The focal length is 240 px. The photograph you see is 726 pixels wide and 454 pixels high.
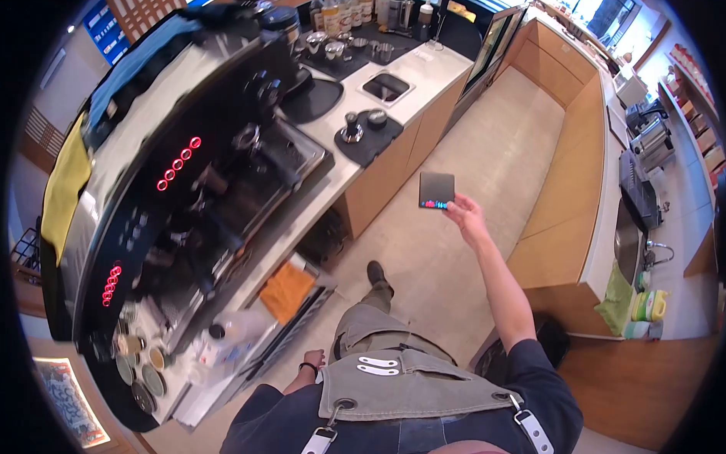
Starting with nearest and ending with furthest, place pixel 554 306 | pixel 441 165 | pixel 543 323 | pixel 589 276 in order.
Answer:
pixel 589 276
pixel 554 306
pixel 543 323
pixel 441 165

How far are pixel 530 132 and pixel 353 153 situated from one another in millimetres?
2230

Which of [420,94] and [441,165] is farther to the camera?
[441,165]

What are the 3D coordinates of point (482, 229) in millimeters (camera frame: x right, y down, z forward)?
(282, 6, 512)

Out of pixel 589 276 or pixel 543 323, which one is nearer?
pixel 589 276

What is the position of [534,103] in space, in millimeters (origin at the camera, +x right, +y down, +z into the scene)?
(1976, -1442, 1921)

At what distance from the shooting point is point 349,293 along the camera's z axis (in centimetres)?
137.5

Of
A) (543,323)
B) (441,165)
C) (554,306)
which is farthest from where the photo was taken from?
(441,165)

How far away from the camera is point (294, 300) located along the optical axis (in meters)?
0.627

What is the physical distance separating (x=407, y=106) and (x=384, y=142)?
0.176 metres

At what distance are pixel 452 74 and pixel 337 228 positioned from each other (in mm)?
909

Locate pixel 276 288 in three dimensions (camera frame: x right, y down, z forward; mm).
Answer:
(-255, 178, 644)

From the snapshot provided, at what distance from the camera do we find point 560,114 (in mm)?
1839

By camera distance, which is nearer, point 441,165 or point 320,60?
point 320,60

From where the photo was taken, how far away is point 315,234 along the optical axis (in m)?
1.125

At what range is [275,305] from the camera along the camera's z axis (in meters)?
0.634

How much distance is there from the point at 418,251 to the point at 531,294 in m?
0.776

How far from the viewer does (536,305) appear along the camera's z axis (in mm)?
806

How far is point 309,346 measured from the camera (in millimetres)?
1184

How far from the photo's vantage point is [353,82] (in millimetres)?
750

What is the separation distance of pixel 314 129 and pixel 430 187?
0.408 metres

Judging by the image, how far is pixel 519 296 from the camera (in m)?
0.407

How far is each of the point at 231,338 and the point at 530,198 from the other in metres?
2.119
